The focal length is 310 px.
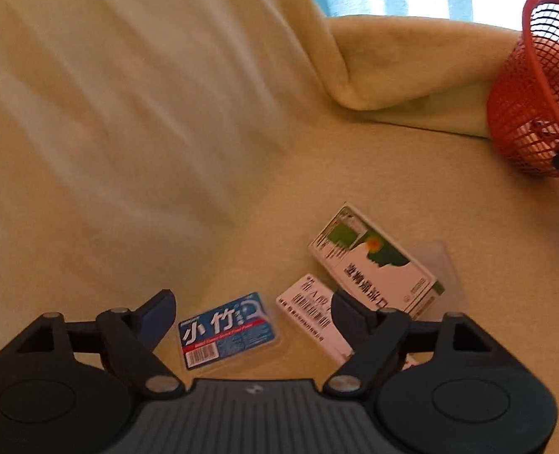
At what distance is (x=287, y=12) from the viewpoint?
348mm

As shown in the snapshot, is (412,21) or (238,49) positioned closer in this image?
(238,49)

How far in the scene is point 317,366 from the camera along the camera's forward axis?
22.5cm

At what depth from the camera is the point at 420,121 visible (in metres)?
0.424

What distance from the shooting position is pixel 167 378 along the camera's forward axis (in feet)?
0.202

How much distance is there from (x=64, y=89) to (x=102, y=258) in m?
0.117

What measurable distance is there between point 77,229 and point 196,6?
212 mm

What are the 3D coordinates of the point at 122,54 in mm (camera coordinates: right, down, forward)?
(-106, -119, 170)

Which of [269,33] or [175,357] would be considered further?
[269,33]

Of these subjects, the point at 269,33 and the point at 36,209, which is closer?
the point at 36,209

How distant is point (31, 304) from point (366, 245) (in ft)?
0.811

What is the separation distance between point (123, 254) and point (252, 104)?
0.211m

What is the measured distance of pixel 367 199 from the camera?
34.7 centimetres

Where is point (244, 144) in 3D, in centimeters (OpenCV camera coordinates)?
(-3.7, -8.9, 32.5)

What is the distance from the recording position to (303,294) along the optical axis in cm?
24.5

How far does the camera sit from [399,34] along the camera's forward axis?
0.351 meters

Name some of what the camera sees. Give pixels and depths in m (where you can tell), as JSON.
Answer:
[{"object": "blue dental-floss pack", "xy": [227, 332], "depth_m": 0.233}, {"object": "white barcoded box", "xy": [310, 315], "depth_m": 0.232}, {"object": "red basket", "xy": [533, 92]}, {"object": "green-and-white box", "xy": [375, 265], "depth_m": 0.229}, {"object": "clear plastic case", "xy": [446, 271]}]

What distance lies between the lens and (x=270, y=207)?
369 mm
